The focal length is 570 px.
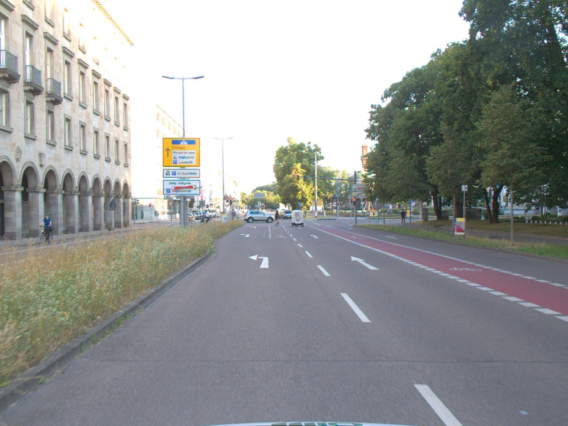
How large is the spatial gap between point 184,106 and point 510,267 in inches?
824

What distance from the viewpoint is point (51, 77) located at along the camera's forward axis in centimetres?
4235

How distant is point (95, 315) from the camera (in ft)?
24.1

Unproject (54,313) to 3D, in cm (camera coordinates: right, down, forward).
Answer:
(-235, 98, 587)

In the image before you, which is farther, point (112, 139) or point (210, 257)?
point (112, 139)

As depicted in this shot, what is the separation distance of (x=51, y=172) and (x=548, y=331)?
134 ft

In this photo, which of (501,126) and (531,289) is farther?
(501,126)

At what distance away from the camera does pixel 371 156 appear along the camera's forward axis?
185 feet

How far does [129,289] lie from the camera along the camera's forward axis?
8.94 m

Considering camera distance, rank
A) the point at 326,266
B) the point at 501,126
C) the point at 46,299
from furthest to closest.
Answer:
the point at 501,126 → the point at 326,266 → the point at 46,299

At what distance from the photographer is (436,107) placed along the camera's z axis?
1731 inches

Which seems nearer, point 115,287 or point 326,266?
point 115,287

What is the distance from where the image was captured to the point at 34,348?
15.6ft

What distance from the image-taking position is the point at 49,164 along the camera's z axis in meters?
41.4

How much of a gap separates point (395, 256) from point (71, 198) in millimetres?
34393

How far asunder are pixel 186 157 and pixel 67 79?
21.2 m

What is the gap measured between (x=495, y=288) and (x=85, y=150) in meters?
43.4

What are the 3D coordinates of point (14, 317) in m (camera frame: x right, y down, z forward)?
(-2.78, 1.03, 5.93)

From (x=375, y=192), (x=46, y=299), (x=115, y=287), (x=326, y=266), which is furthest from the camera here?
(x=375, y=192)

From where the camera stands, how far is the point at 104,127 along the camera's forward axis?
55.4 metres

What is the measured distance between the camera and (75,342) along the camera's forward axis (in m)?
6.10

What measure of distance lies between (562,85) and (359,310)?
77.6 feet

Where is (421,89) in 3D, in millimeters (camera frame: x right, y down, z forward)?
(12775, -10934, 53207)
